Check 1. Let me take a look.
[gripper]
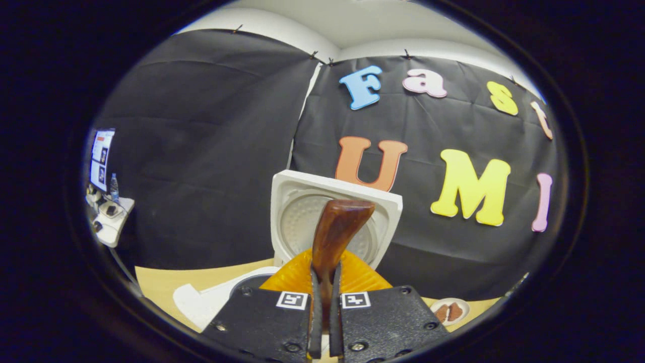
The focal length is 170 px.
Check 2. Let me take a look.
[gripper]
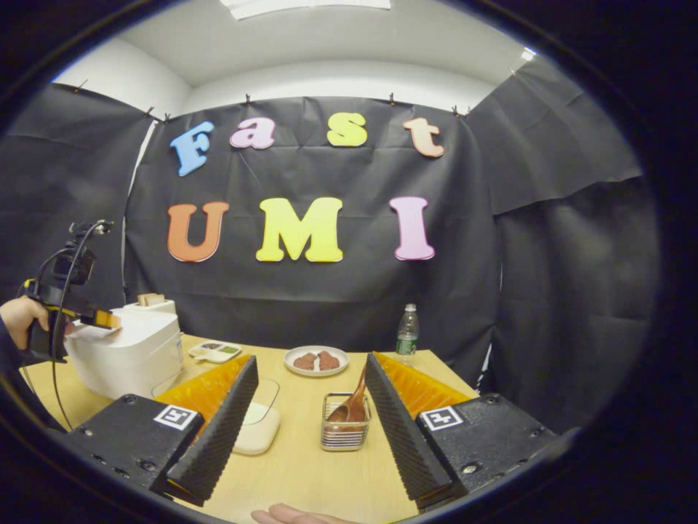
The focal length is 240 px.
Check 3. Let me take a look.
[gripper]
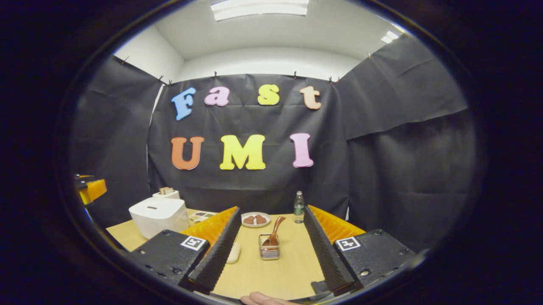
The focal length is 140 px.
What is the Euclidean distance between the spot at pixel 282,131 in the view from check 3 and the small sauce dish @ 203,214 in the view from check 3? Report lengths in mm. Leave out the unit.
914
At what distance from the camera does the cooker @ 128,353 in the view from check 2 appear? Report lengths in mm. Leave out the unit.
231
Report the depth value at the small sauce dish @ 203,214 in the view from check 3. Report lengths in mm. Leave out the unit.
740
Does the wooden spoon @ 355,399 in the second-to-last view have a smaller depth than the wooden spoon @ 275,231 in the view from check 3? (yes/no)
Yes.
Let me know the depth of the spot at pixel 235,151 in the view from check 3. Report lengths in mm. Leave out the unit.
1017
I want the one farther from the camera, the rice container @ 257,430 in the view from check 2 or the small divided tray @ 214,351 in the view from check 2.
small divided tray
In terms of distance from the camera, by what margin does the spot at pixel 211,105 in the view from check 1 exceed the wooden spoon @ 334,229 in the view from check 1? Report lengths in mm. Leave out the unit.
525
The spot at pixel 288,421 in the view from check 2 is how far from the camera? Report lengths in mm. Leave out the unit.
342
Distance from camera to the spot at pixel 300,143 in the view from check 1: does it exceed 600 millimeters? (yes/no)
Yes.
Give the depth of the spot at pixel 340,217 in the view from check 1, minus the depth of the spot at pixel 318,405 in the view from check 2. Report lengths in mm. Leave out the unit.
-331
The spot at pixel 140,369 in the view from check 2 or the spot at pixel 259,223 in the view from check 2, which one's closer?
spot at pixel 140,369 in the view from check 2
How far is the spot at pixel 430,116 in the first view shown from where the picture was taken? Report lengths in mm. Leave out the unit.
541
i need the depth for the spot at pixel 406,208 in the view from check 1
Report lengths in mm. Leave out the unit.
556
